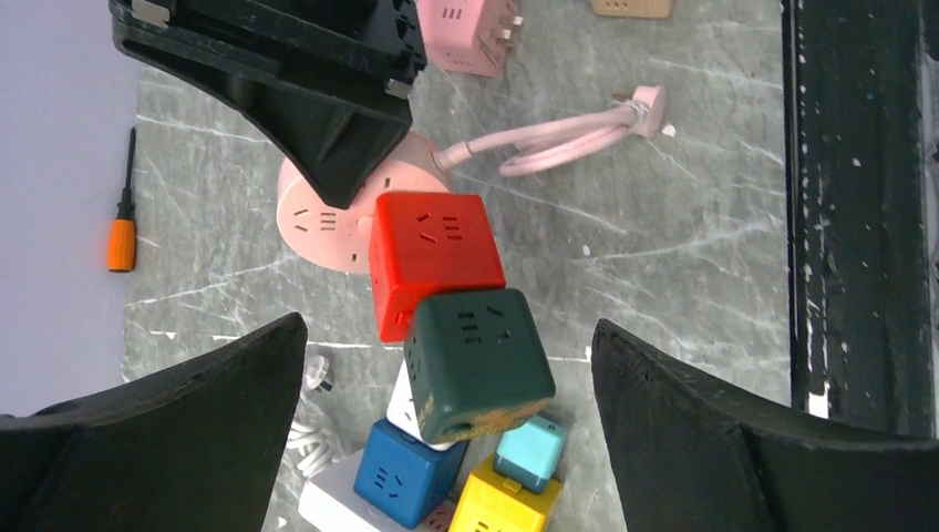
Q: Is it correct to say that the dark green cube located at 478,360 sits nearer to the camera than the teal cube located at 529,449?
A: Yes
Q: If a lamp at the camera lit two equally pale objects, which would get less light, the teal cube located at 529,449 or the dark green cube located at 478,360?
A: The teal cube
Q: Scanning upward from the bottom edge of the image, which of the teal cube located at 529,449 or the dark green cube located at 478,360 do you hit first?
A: The teal cube
